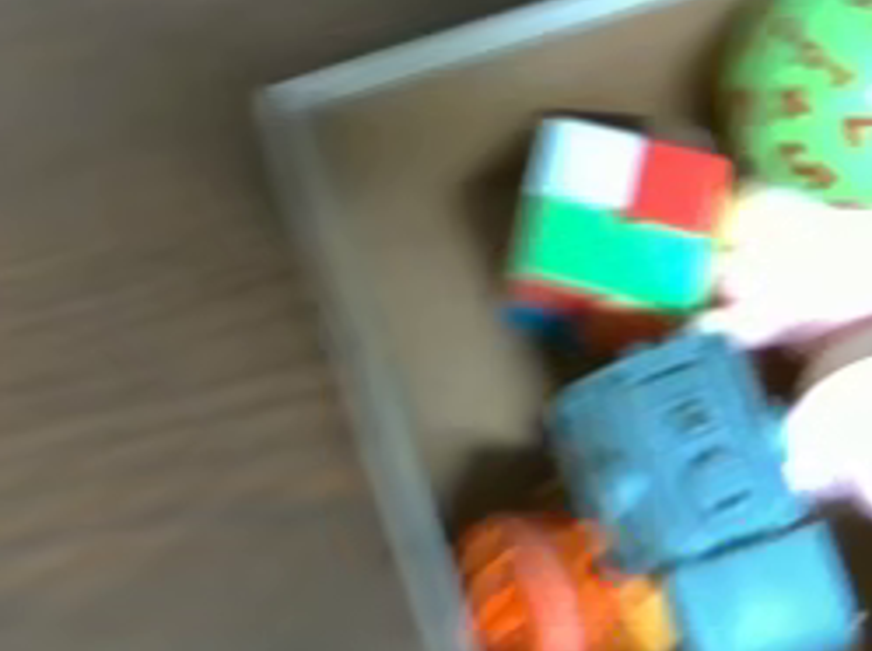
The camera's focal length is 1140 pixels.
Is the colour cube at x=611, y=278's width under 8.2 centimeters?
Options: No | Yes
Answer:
Yes
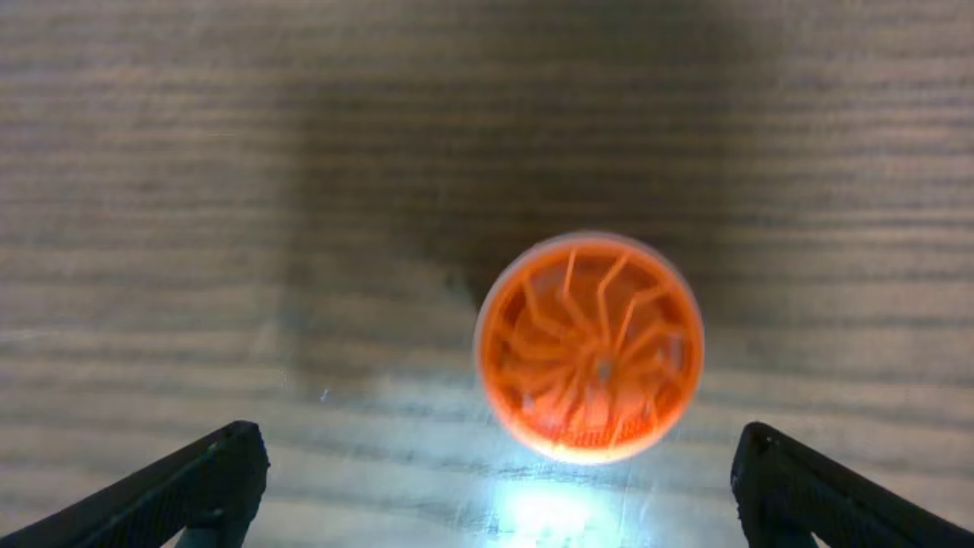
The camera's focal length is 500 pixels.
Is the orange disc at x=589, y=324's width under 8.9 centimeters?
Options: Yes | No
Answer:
Yes
